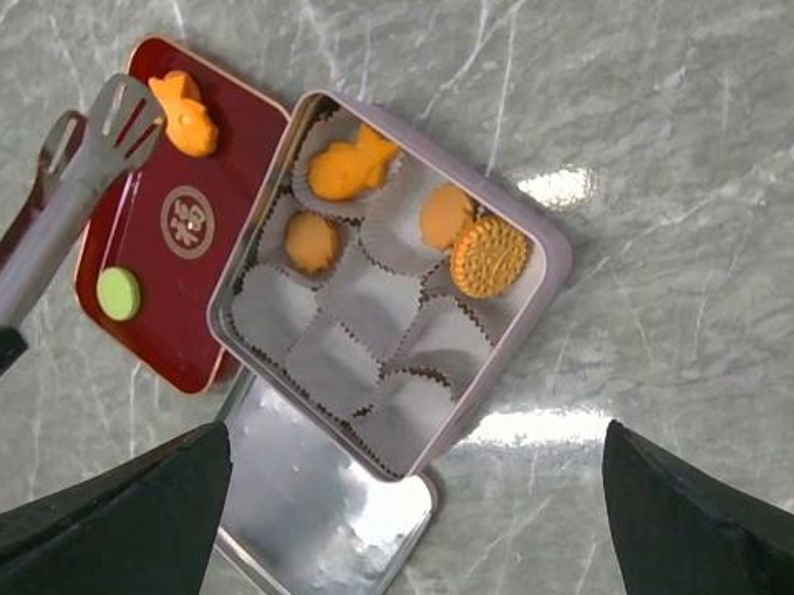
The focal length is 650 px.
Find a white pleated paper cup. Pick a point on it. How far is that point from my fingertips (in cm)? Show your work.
Where the fingertips would meet: pixel (411, 440), depth ≈ 14.9 cm
White pleated paper cup: pixel (332, 367), depth ≈ 44.3 cm
Ahead = object depth − fingertip depth = 44.3 − 14.9 = 29.4 cm
Right of the fingertips ≈ -6.4 cm
Down from the fingertips ≈ -1.3 cm
Total distance = √(ahead² + right² + down²) = √(29.4² + (-6.4)² + (-1.3)²) = 30.1 cm
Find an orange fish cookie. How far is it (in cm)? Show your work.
Pixel: (350, 168)
Opposite edges: (339, 141), (367, 187)
Apparent size = √((367 − 339)² + (187 − 141)²) = 54 px
True size ≈ 3.4 cm
Depth = focal length × true size / apparent size = 650 × 3.4 / 54 = 40.9 cm
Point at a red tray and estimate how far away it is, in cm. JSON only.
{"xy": [136, 231], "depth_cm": 53.3}
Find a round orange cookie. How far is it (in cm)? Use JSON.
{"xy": [491, 254], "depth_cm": 37.1}
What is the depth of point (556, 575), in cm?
43.0
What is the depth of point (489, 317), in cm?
38.9
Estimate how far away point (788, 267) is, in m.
0.34
